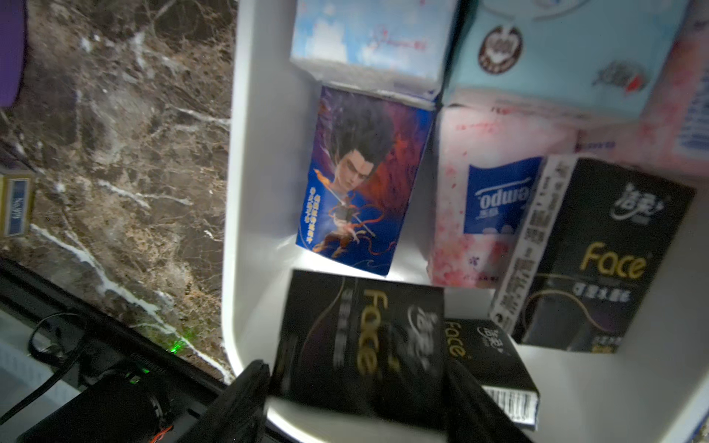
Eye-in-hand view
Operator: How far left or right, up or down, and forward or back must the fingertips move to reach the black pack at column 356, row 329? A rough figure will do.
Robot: 0 inches to the right, 1 inch up, 0 inches back
